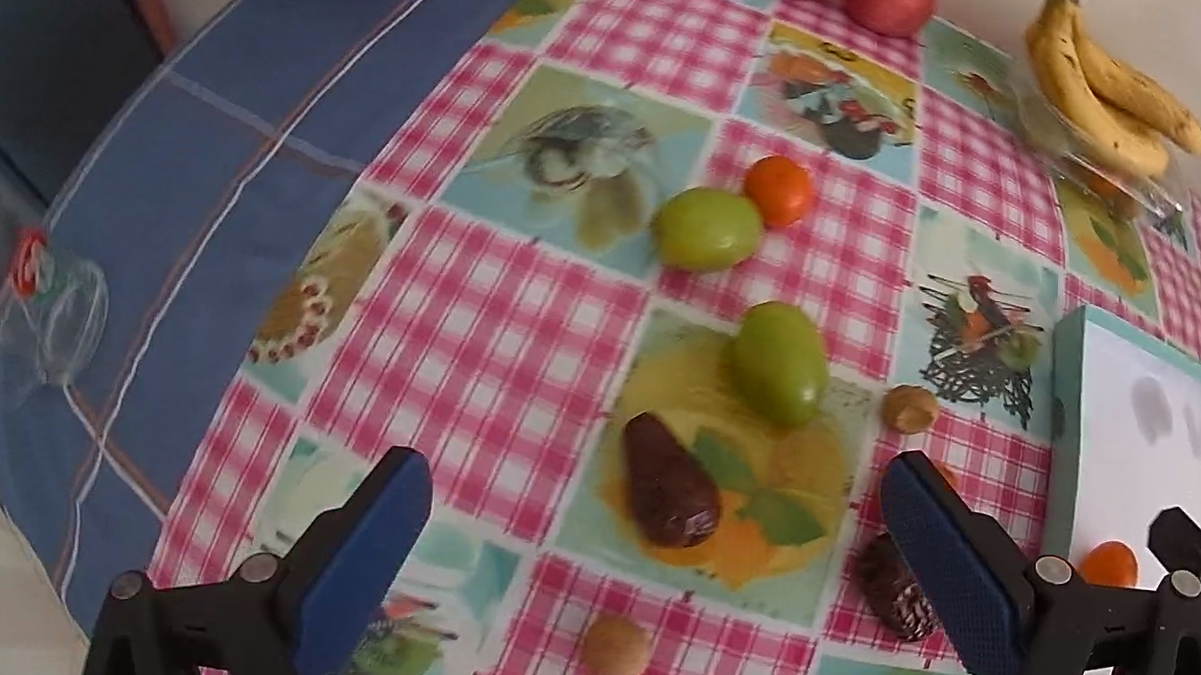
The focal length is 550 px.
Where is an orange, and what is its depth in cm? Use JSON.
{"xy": [779, 188], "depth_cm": 25.6}
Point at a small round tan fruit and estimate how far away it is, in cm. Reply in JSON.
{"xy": [616, 652], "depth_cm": 16.2}
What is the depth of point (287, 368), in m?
0.212
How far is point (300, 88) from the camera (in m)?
0.289
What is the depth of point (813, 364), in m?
0.213
